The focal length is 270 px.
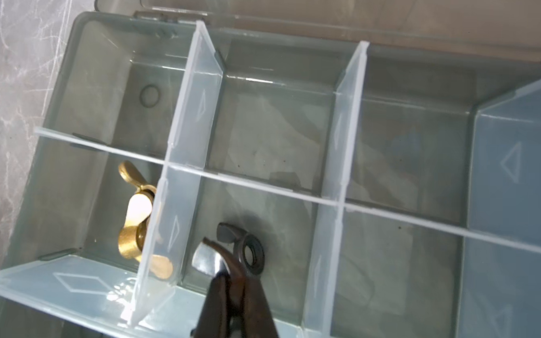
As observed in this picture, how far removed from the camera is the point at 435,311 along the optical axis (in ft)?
0.519

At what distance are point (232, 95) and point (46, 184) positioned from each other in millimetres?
114

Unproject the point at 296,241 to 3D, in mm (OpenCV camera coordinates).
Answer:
(13, 37, 162)

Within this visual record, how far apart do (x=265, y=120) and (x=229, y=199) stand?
50 millimetres

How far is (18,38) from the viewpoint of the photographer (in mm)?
182

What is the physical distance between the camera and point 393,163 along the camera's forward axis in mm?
163

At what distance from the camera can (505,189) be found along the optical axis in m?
0.135

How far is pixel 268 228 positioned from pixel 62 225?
0.120 meters

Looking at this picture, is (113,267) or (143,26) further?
(113,267)

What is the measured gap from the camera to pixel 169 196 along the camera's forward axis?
0.118m

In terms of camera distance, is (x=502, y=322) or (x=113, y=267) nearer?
(x=502, y=322)

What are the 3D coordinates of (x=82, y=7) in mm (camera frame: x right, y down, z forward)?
(-144, -116, 181)

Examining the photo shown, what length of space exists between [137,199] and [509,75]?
18.5 centimetres

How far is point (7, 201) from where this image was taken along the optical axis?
0.174 metres

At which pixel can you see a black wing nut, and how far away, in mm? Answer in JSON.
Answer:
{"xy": [246, 251], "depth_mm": 160}

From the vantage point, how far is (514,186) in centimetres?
13.1

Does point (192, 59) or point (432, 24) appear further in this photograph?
point (432, 24)

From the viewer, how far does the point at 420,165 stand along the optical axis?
163mm
